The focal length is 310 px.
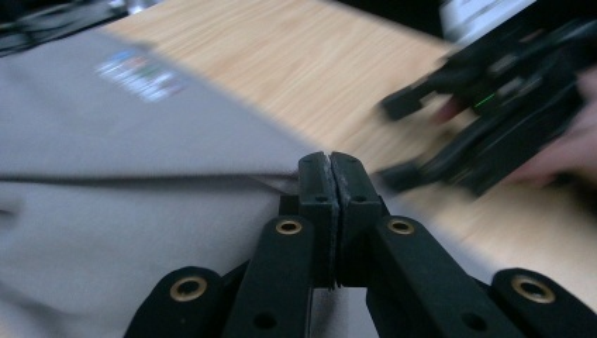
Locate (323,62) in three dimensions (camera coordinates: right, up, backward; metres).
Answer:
(0.028, 0.122, -0.350)

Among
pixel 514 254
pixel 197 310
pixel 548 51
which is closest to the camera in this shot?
pixel 197 310

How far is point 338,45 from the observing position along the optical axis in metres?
0.372

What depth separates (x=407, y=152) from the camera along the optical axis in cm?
26.9

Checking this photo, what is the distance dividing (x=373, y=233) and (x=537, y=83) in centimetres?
15.9

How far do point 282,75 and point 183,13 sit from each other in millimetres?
204

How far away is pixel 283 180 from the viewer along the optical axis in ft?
0.794

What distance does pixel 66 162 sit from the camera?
0.251 metres

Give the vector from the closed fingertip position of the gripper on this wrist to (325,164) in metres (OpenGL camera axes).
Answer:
(0.000, 0.009, 0.004)

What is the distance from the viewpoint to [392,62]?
1.151 feet

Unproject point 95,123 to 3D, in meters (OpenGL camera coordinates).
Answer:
(-0.196, 0.044, -0.291)

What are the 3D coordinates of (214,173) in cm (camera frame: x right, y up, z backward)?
(-6.8, -0.4, -24.6)

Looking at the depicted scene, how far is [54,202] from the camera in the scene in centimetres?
22.9

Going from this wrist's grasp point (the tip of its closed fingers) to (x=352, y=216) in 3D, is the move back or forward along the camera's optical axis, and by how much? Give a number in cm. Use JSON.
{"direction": "back", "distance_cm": 3.4}

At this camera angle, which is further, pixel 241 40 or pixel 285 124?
pixel 241 40

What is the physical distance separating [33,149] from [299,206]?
29.1 centimetres

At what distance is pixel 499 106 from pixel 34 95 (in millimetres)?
421

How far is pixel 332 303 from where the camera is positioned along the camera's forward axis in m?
0.189

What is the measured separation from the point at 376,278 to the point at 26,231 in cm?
25.4

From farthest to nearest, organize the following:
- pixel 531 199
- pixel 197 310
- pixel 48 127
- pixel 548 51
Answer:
pixel 48 127
pixel 531 199
pixel 548 51
pixel 197 310

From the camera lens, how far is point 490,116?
0.182m

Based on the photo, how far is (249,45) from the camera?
1.223 feet

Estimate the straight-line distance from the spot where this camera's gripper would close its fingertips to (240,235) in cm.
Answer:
12.4

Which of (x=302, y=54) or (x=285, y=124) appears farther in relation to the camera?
(x=302, y=54)

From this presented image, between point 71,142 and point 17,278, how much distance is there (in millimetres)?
117

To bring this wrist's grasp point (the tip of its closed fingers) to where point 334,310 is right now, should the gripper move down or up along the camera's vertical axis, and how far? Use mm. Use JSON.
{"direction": "down", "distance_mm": 79}
